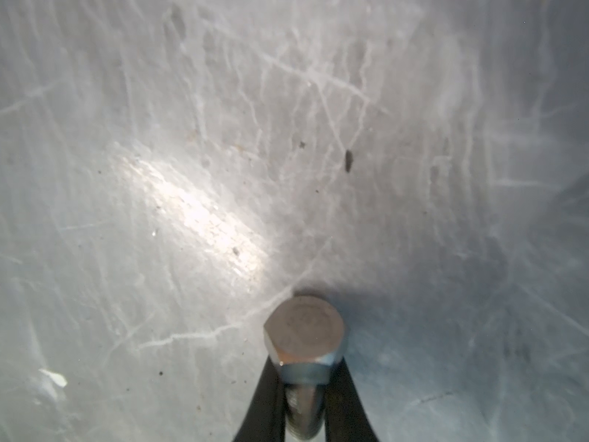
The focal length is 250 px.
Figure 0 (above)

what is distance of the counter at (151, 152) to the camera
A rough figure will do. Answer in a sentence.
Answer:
The camera is separated from the counter at (151, 152) by 8 centimetres.
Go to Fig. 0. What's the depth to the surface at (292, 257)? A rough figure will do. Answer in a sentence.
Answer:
Along the camera's viewing axis, the surface at (292, 257) is 9 centimetres out.
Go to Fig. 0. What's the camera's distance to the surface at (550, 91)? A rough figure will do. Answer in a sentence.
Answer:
From the lens, the surface at (550, 91) is about 6 centimetres away.
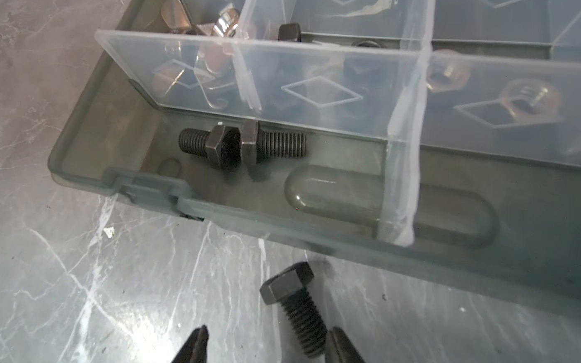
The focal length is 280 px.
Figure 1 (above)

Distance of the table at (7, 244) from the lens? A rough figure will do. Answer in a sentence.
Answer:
From the lens, the table at (7, 244) is about 16 centimetres away.
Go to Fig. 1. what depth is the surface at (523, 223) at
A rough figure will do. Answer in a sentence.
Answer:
The camera is separated from the surface at (523, 223) by 13 centimetres.
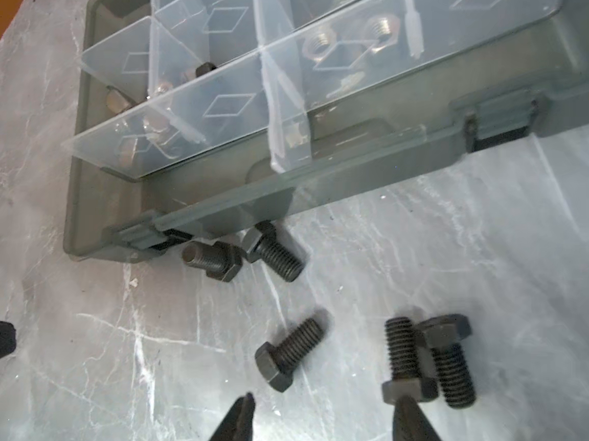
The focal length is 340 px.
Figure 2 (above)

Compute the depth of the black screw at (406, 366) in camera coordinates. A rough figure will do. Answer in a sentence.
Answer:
The depth of the black screw at (406, 366) is 15 centimetres.
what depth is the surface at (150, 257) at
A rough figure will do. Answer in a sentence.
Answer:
The surface at (150, 257) sits 24 centimetres from the camera.
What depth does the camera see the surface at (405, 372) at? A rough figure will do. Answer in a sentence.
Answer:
From where the picture was taken, the surface at (405, 372) is about 15 centimetres away.
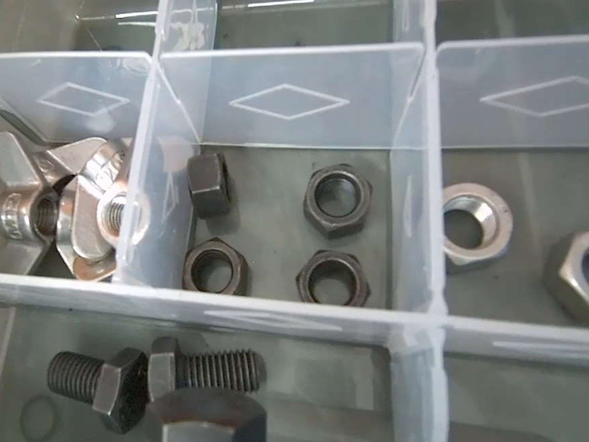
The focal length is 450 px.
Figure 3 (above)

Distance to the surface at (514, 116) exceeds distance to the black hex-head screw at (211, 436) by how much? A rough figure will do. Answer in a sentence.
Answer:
From the camera, the surface at (514, 116) is more distant than the black hex-head screw at (211, 436) by 7 centimetres.
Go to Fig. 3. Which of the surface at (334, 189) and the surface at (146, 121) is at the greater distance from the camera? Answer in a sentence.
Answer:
Of the surface at (334, 189) and the surface at (146, 121), the camera is farther from the surface at (334, 189).
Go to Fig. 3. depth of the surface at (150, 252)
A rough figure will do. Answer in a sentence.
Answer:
The range from the camera to the surface at (150, 252) is 12 centimetres.
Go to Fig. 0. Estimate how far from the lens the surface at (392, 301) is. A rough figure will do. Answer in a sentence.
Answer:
The distance from the camera to the surface at (392, 301) is 9 centimetres.
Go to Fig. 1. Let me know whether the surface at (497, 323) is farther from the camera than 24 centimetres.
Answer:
nope
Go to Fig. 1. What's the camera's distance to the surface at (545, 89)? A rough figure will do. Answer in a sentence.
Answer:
Measured from the camera, the surface at (545, 89) is 10 centimetres away.
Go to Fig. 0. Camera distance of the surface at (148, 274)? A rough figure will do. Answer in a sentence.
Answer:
The distance between the camera and the surface at (148, 274) comes out to 10 centimetres.
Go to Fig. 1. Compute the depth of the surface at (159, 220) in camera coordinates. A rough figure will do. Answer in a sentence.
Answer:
The photo places the surface at (159, 220) at a depth of 15 centimetres.
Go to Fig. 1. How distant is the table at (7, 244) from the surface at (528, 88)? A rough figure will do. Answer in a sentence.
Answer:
The real-world distance between the surface at (528, 88) and the table at (7, 244) is approximately 27 centimetres.
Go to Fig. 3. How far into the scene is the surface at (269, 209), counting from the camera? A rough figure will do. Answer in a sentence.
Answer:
The distance between the lens and the surface at (269, 209) is 17 centimetres.
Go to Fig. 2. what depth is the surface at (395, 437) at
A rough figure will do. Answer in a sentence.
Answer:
The z-distance from the camera to the surface at (395, 437) is 9 centimetres.
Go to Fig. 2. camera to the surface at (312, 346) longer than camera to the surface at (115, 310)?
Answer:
nope
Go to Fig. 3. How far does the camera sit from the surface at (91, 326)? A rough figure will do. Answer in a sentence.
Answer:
Looking through the camera, the surface at (91, 326) is about 16 centimetres away.
